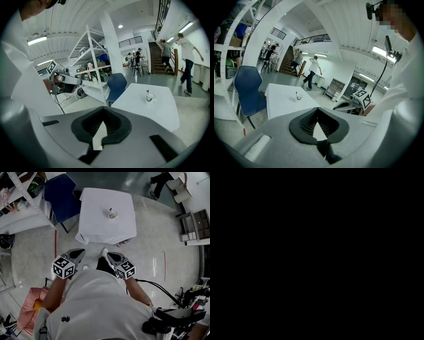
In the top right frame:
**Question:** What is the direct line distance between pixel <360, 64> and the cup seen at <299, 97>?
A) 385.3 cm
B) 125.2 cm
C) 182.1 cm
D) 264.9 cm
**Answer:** A)

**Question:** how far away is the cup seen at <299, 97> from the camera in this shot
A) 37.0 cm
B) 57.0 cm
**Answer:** B)

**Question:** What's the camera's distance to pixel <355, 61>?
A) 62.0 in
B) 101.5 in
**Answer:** B)

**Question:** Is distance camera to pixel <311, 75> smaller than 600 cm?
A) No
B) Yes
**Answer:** B)

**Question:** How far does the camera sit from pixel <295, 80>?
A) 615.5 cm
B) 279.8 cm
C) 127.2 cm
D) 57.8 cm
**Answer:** B)

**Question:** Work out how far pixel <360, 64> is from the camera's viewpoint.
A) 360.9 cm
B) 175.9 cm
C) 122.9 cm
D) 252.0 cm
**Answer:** D)

